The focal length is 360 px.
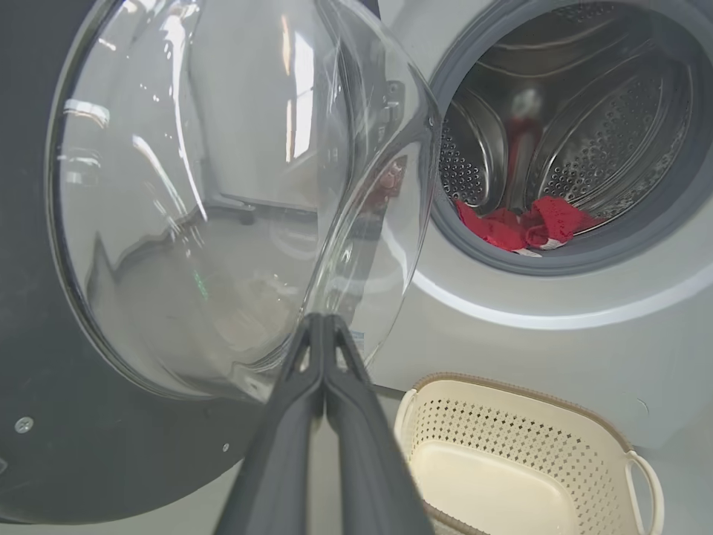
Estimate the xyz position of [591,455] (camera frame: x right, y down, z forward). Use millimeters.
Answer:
(303, 243, 482)

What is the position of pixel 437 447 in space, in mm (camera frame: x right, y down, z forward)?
(124, 278, 562)

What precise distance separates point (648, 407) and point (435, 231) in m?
0.405

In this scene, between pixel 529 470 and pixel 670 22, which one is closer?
pixel 670 22

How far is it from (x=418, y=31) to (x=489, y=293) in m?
0.333

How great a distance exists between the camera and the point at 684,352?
486 mm

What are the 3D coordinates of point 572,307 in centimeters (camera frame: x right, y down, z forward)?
(28.4, 5.4, 50.6)

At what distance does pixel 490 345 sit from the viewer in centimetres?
55.0

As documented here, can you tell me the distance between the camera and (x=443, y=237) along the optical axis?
1.663ft

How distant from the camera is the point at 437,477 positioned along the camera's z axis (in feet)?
1.723

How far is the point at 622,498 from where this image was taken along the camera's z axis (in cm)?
42.1

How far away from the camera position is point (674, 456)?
0.642 meters

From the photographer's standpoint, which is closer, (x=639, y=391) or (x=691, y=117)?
(x=691, y=117)

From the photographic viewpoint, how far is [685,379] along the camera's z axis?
1.665 feet

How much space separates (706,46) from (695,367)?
0.382m

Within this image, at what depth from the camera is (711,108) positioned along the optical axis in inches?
14.70

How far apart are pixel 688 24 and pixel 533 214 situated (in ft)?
0.802

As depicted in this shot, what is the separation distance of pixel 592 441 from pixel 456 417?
0.562 feet

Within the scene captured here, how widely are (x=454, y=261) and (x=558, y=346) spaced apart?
7.32 inches

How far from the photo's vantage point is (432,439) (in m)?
0.571
